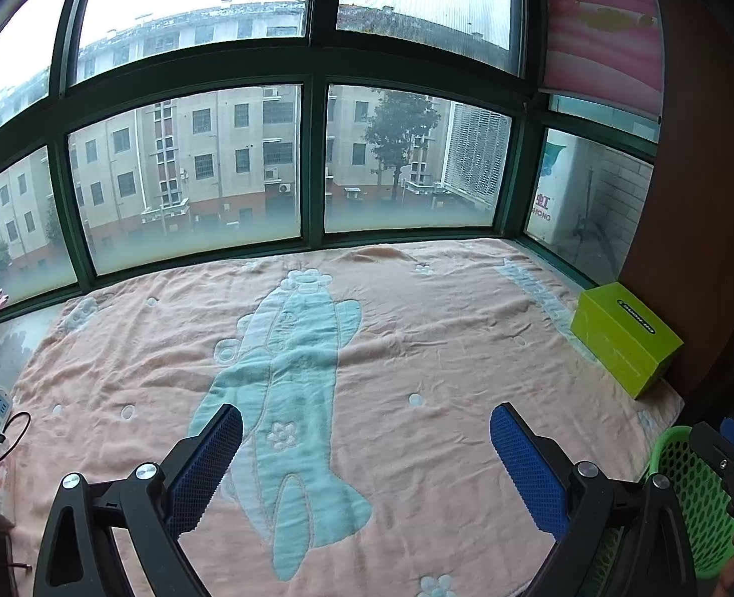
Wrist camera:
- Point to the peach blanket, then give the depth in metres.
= (x=415, y=340), 0.469 m
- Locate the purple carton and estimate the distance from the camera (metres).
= Not in view.
